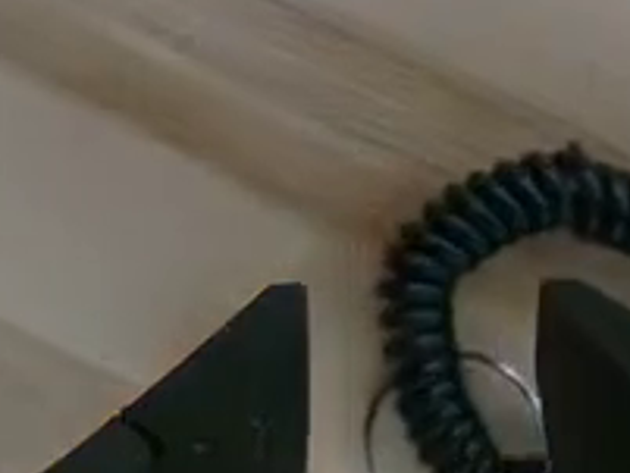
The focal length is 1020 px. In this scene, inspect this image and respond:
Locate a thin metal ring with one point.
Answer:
[452,462]

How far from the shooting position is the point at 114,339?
14.8 cm

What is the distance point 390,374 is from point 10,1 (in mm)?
73

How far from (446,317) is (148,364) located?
1.72 inches

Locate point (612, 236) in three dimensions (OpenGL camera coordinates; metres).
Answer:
(0.039, 0.000, -0.131)

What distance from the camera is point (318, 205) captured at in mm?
140

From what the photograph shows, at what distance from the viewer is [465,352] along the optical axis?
0.142 metres

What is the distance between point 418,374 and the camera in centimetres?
13.8

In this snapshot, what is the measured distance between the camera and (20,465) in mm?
156

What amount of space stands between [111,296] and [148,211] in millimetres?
14

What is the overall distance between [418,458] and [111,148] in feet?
0.203

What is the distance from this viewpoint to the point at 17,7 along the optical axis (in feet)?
0.446

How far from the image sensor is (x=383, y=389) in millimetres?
147

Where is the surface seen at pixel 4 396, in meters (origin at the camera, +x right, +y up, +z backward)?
(-0.045, -0.023, -0.153)

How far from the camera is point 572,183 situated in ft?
0.427
